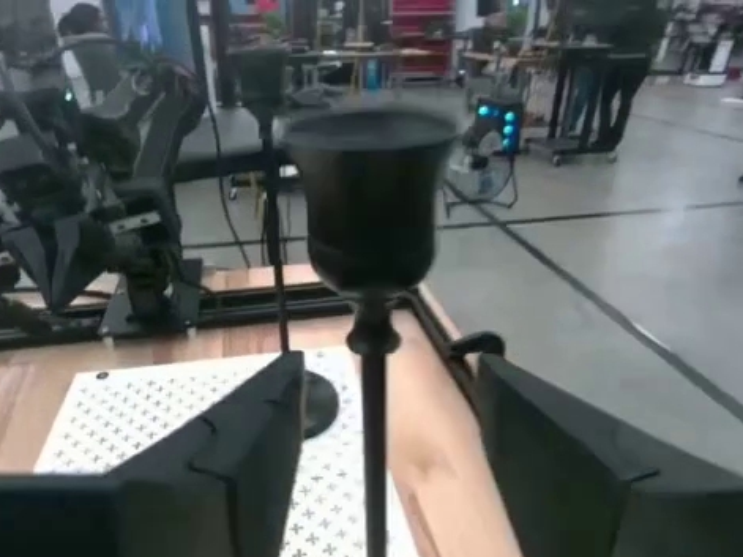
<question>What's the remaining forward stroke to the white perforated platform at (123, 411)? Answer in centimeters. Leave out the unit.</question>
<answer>21.5</answer>
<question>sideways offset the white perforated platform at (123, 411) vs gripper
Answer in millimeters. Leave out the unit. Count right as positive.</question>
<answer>-167</answer>
